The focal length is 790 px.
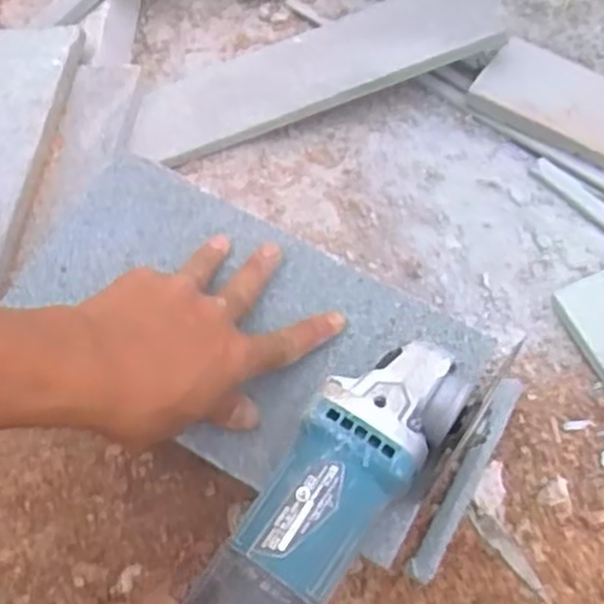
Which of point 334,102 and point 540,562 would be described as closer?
point 540,562

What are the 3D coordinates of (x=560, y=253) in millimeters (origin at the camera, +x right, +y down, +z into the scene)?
(192, -36, 588)

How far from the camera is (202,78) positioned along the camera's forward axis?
2.141 ft

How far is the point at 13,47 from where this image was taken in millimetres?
685

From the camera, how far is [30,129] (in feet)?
2.098

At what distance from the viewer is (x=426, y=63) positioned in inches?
24.11

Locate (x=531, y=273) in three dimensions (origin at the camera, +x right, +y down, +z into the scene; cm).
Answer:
(16.8, -2.1, 58.2)

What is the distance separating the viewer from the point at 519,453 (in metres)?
0.532

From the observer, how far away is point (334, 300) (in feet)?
1.628

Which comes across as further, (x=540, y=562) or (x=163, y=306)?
(x=540, y=562)

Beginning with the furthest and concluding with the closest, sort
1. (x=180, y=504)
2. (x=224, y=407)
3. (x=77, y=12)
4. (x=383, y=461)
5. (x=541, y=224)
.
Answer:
(x=77, y=12)
(x=541, y=224)
(x=180, y=504)
(x=224, y=407)
(x=383, y=461)

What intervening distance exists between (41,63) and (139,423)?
0.411 meters

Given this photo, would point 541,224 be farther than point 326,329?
Yes

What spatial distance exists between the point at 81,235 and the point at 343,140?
0.752 ft

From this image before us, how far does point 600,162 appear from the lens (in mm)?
610

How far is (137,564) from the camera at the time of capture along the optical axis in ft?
1.631

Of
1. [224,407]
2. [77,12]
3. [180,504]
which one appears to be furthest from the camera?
[77,12]

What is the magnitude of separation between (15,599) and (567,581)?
0.329 m

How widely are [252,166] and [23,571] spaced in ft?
1.090

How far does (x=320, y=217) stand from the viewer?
0.600 meters

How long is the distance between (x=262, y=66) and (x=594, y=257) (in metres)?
0.300

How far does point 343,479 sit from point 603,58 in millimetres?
460

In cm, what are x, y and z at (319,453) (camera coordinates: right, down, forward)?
(0.8, 7.5, 39.9)
